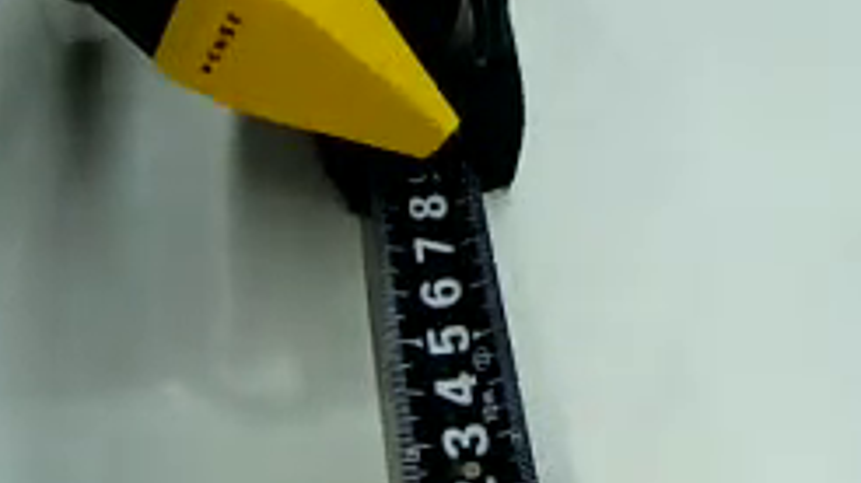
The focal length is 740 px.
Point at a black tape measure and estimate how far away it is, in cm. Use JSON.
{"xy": [463, 467], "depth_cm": 11.9}
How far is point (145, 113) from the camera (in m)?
0.19
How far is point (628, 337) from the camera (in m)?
0.14
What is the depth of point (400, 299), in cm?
13.5
